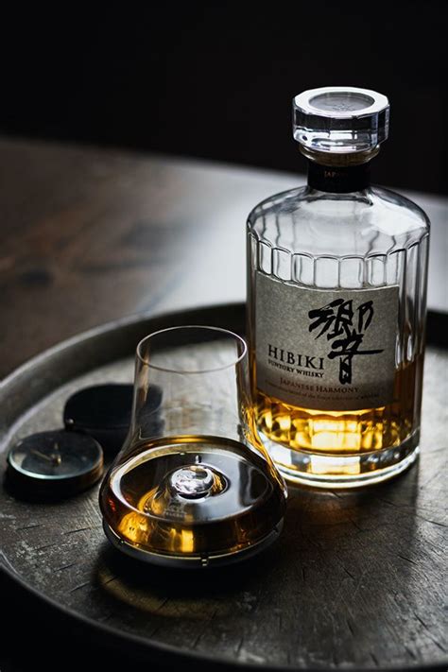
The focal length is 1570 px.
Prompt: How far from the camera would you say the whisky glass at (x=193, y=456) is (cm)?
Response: Roughly 85.1 centimetres.

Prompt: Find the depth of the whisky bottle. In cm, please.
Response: Roughly 84.7 centimetres.

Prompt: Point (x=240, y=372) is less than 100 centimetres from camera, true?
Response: Yes.

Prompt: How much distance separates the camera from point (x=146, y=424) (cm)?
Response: Roughly 85.4 centimetres.

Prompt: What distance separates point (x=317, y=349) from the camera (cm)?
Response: Roughly 86.1 centimetres.

